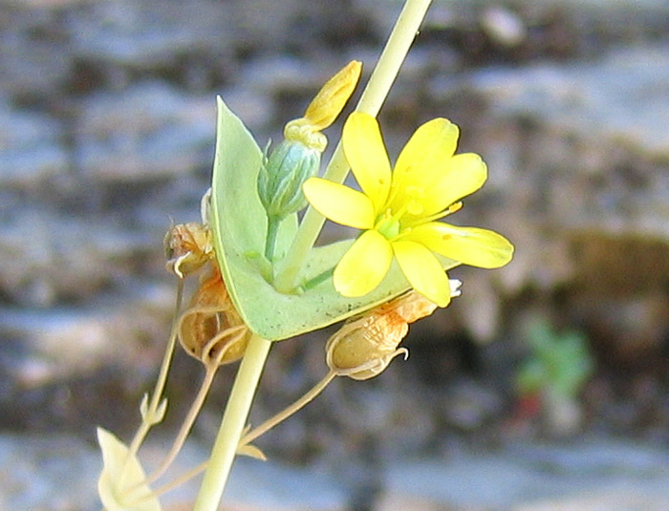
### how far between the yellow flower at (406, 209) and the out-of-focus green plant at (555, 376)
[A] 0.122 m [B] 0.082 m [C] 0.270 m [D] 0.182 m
A

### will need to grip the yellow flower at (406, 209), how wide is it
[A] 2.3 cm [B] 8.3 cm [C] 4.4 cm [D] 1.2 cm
D

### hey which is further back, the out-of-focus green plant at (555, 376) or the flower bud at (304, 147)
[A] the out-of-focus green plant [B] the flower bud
A

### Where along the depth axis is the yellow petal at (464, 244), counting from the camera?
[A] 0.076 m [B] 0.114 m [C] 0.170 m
A

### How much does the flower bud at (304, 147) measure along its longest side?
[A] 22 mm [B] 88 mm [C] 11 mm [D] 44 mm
C

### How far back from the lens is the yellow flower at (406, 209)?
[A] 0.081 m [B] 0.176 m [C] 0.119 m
A

